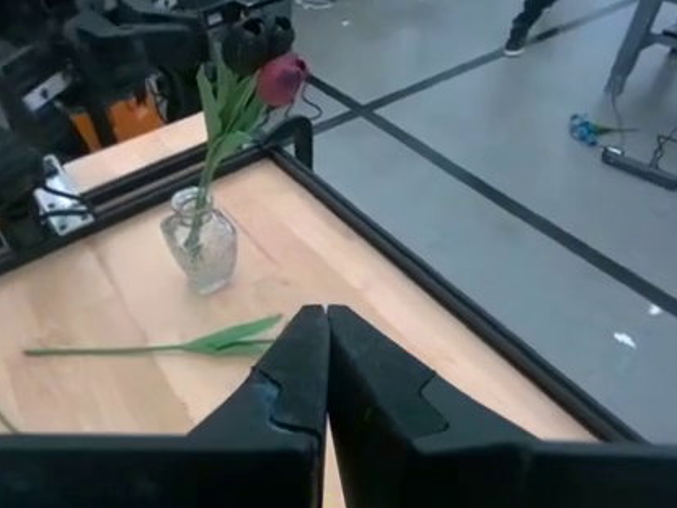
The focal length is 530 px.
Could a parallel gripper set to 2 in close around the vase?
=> No.
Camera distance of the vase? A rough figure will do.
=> About 23 in.
